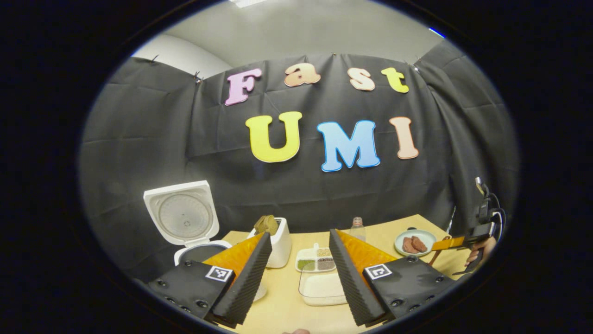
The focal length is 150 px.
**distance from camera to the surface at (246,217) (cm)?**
Maybe 94.0 centimeters.

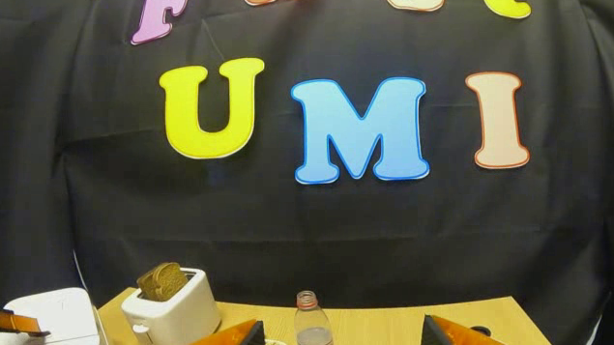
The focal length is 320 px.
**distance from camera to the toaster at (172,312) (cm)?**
Maybe 49.2 centimeters.

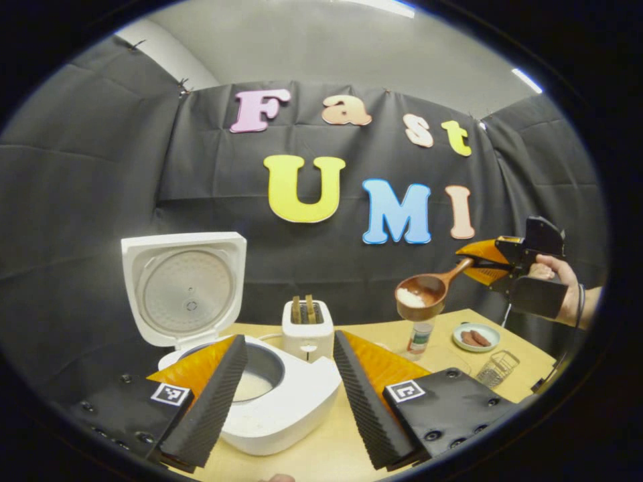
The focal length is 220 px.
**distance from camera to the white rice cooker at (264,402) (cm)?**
Maybe 23.3 centimeters.

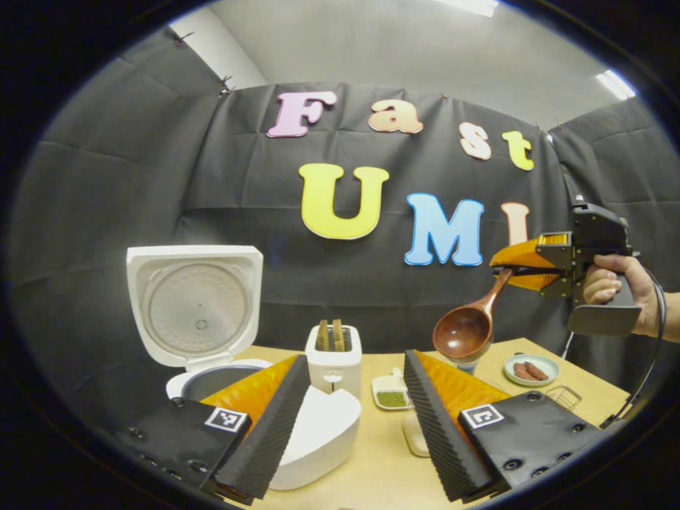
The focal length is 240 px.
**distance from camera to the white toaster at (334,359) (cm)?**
Maybe 49.2 centimeters.

